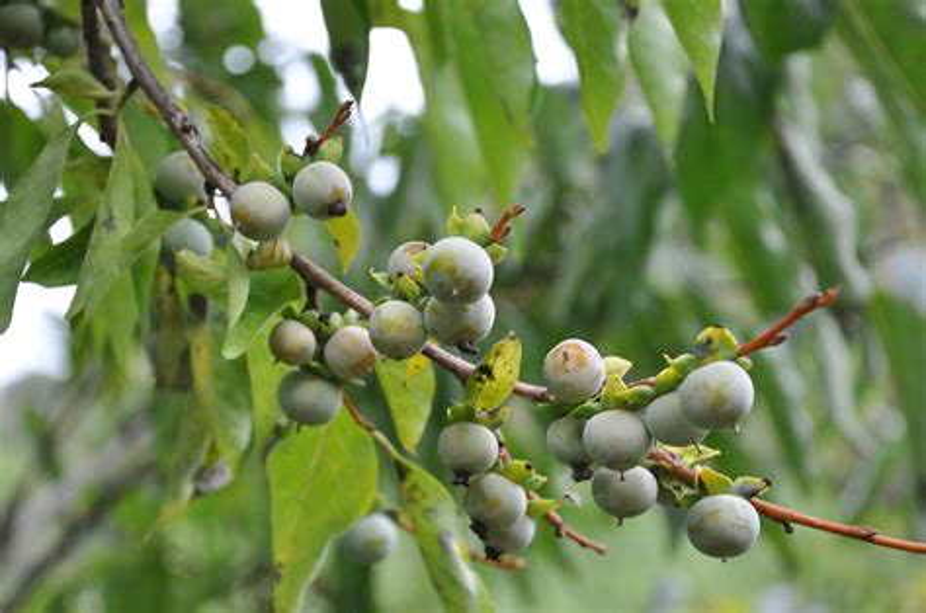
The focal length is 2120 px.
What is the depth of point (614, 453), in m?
0.50
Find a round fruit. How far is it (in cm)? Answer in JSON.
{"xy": [717, 395], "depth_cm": 48.5}
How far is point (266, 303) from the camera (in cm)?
55.0
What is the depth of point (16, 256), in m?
0.55
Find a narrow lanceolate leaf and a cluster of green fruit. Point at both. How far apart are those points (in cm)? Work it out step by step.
Narrow lanceolate leaf: pixel (126, 256), depth ≈ 55.1 cm
Cluster of green fruit: pixel (643, 424), depth ≈ 50.3 cm
Offset in the image plane ≈ 13.6 cm
Depth offset = 55.1 - 50.3 = 4.8 cm
Distance = √(offset in the image plane² + depth offset²) = √(13.6² + 4.8²) = 14.4 cm
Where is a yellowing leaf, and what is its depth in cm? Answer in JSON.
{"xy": [495, 375], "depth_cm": 52.2}
